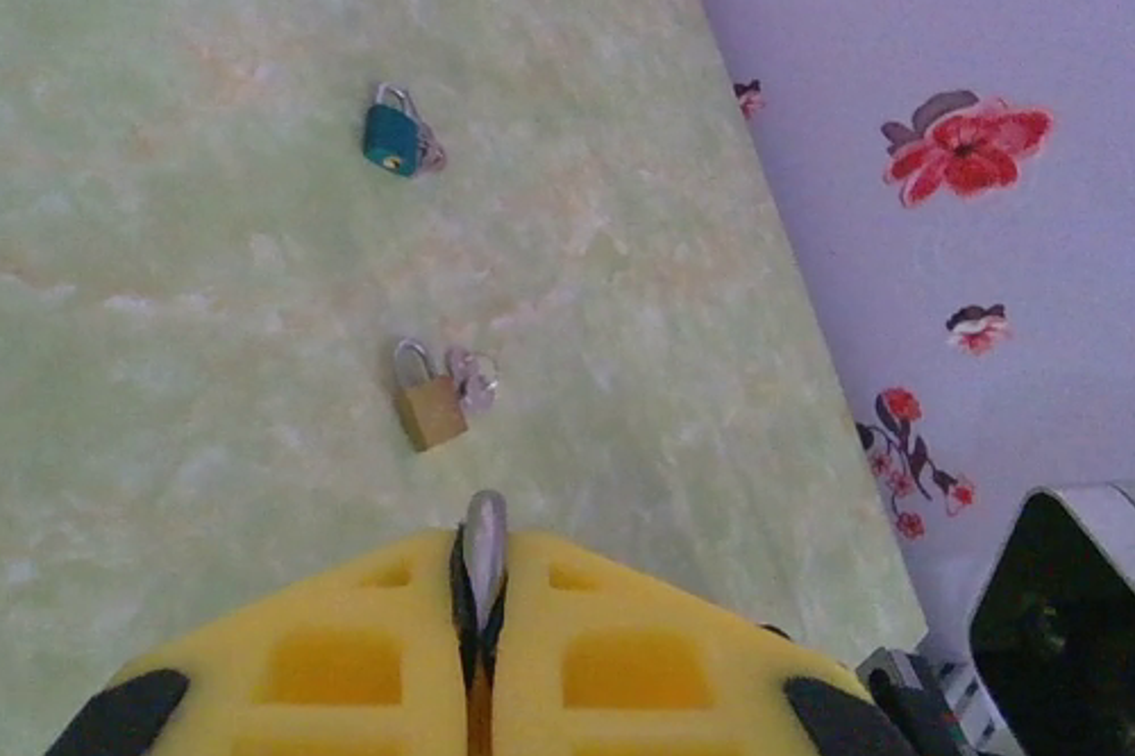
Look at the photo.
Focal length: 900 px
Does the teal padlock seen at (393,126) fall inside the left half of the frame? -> yes
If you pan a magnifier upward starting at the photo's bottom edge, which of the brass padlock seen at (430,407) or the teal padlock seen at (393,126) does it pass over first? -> the brass padlock
